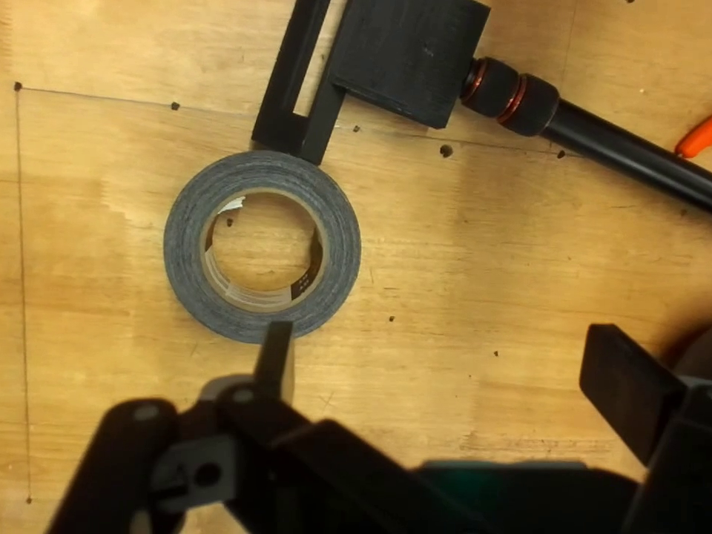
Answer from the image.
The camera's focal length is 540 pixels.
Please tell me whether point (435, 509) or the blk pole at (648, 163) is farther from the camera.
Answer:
the blk pole at (648, 163)
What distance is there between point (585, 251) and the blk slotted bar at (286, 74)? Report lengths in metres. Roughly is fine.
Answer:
0.27 meters
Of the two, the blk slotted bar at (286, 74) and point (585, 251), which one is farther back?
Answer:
point (585, 251)
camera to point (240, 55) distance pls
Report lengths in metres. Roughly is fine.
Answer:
0.37 meters
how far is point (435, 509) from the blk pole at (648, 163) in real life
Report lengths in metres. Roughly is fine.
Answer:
0.38 meters
